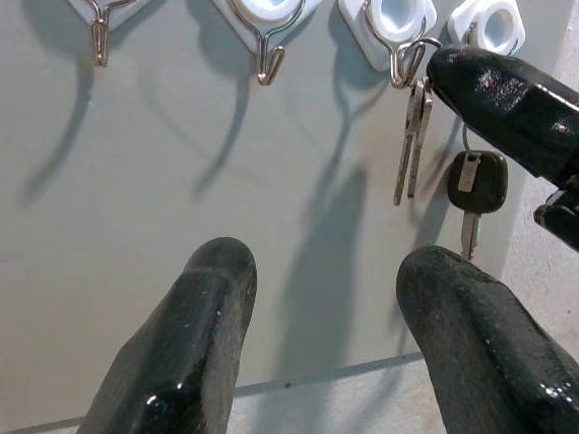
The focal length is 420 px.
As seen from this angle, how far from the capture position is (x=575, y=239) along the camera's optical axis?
0.151m

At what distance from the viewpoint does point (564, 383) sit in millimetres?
57

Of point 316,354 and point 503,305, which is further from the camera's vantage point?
point 316,354

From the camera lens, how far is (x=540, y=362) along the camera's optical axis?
0.196ft

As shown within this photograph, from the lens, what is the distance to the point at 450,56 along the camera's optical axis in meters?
0.168

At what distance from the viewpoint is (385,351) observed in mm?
259

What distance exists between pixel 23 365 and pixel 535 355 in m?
0.198

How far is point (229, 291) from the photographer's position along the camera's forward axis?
77mm

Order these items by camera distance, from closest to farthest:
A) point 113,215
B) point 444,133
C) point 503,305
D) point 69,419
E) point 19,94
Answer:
1. point 503,305
2. point 19,94
3. point 113,215
4. point 69,419
5. point 444,133

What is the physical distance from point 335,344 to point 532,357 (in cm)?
18.9

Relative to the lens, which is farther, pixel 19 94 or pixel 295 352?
pixel 295 352

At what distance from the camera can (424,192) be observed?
0.230 metres

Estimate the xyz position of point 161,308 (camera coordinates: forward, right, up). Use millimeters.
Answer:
(71, -22, -16)

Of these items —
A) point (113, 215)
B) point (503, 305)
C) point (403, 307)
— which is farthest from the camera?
point (113, 215)

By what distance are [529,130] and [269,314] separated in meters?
0.145

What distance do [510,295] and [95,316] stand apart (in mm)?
170

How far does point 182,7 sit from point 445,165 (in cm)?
15.5

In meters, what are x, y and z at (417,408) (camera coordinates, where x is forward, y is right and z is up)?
(0.291, 0.092, -0.137)

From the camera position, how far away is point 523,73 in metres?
0.154

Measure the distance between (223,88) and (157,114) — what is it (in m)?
0.029

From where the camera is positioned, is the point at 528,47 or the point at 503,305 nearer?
the point at 503,305

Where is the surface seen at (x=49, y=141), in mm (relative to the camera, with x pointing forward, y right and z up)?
(158, -91, 28)

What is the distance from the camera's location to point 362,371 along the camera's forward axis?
0.258 metres
